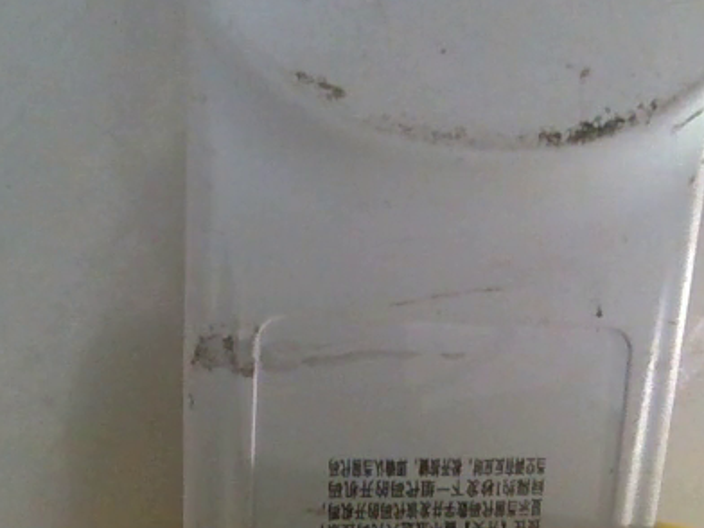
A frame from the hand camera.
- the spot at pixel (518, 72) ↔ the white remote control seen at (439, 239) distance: 1.7 cm
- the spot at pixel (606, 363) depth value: 7.3 cm
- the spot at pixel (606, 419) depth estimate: 7.4 cm
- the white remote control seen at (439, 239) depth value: 6.9 cm
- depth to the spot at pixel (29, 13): 8.1 cm
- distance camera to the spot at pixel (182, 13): 8.2 cm
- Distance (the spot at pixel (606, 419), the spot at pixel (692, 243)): 2.1 cm
